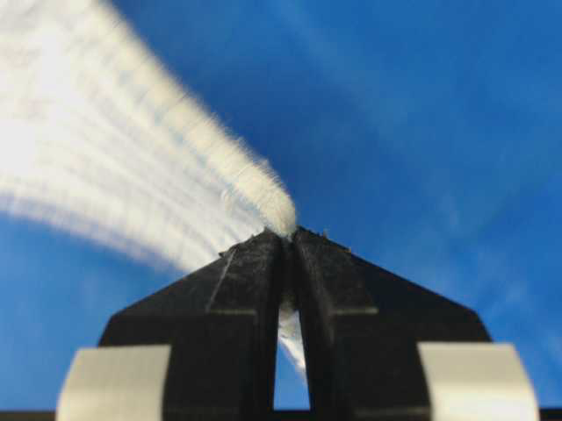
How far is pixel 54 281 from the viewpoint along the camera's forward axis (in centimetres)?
33.2

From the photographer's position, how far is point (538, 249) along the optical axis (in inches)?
12.76

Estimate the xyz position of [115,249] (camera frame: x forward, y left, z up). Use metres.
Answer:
(0.334, 0.095, -0.017)

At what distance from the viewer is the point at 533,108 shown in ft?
1.094

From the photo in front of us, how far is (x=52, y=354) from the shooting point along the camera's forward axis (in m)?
0.325

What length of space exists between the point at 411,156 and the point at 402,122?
2.1 cm

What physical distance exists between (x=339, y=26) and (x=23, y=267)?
0.237 meters

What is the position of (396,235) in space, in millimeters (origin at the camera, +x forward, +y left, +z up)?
(330, -68, -9)

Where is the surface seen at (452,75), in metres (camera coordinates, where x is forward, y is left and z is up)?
(0.339, -0.103, 0.086)

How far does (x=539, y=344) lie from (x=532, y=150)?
110 mm

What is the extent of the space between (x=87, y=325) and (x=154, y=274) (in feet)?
0.156

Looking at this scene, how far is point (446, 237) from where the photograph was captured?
12.93 inches

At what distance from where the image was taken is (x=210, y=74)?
1.148 feet

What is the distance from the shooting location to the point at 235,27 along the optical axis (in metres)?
0.354

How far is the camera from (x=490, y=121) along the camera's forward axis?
33.4 cm

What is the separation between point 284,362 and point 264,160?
0.118 m

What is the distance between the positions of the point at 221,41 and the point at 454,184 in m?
0.165

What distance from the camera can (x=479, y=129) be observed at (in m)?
0.334
